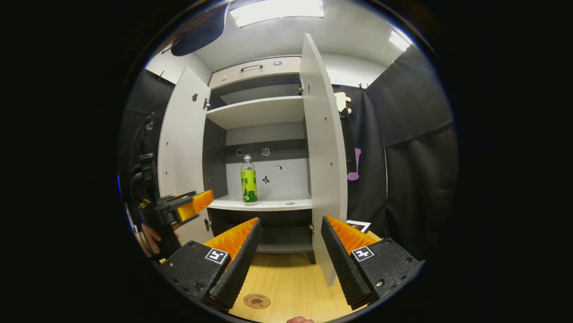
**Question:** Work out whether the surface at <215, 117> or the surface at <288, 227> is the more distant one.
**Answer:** surface at <288, 227>

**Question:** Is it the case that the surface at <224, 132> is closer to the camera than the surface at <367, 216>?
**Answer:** yes

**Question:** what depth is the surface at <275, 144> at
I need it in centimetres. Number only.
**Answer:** 75.1

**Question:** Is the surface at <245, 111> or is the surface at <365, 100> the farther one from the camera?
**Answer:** surface at <365, 100>

